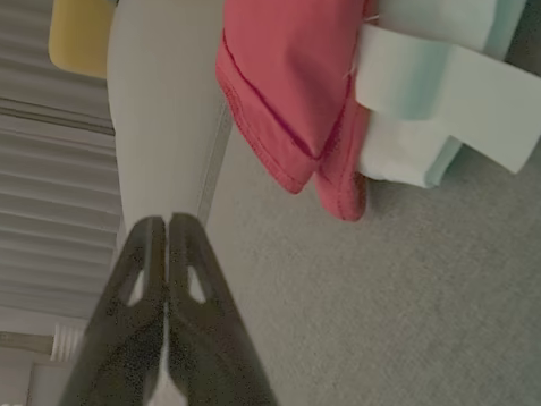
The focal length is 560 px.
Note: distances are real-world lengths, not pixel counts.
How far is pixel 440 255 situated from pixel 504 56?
0.06 m

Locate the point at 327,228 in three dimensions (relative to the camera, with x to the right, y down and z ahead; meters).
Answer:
(0.024, 0.011, 0.255)

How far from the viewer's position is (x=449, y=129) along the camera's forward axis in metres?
0.18

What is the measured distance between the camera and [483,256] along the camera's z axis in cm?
18.0

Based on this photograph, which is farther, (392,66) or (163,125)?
(163,125)

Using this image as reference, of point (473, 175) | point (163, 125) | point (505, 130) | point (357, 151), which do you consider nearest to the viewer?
point (505, 130)

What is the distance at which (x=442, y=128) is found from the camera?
0.18m

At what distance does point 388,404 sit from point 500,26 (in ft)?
0.42

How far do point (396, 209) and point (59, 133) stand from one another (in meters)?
3.91

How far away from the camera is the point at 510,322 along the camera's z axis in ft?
0.56

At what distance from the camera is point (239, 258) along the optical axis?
13.78 inches

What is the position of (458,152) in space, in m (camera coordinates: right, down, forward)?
(0.059, -0.016, 0.192)

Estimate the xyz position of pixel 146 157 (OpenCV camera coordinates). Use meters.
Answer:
(-0.194, -0.073, 0.865)

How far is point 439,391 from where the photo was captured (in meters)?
0.19

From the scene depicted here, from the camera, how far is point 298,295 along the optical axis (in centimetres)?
27.0

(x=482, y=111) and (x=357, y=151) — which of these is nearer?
(x=482, y=111)

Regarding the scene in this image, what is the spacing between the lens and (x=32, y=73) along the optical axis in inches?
140.91

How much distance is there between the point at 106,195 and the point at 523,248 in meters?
4.04

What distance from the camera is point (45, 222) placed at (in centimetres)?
400.8

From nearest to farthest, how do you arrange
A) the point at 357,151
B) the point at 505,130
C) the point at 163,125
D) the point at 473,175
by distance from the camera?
the point at 505,130
the point at 473,175
the point at 357,151
the point at 163,125

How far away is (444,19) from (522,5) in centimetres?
1.9

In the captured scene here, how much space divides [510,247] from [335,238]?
0.09 m
